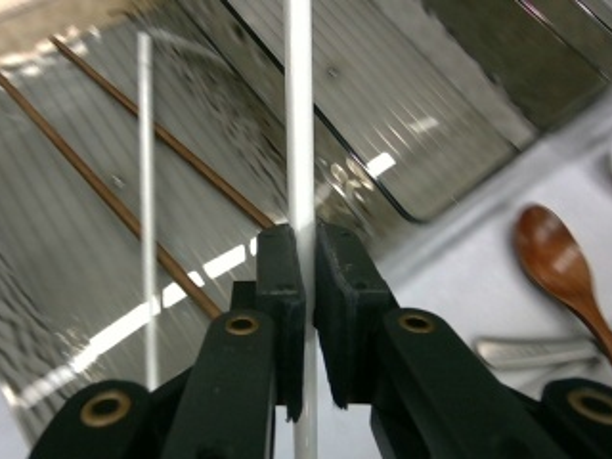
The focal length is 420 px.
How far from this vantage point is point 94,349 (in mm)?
215

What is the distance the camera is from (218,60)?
29.0 centimetres

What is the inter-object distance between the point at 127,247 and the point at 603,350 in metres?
0.28

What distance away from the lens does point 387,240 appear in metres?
0.27

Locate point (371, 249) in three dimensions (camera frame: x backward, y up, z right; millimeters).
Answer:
(-265, -13, 41)

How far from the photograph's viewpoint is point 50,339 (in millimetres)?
212

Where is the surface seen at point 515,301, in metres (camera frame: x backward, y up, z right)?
(-0.271, -0.045, 0.130)

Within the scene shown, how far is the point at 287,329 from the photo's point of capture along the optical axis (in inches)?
2.94

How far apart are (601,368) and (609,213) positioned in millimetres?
109

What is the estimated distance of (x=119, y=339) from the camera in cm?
21.9

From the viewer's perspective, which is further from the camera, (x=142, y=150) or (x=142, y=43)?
(x=142, y=43)

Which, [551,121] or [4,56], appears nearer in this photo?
[4,56]

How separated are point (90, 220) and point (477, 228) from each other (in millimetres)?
246

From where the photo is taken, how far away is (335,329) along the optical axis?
0.259 ft

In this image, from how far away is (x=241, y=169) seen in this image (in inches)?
10.56

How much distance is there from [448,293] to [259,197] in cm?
13.2

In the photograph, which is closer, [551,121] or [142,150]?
[142,150]

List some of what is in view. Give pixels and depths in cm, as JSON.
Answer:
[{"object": "white chopstick", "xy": [299, 144], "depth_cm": 9.2}]
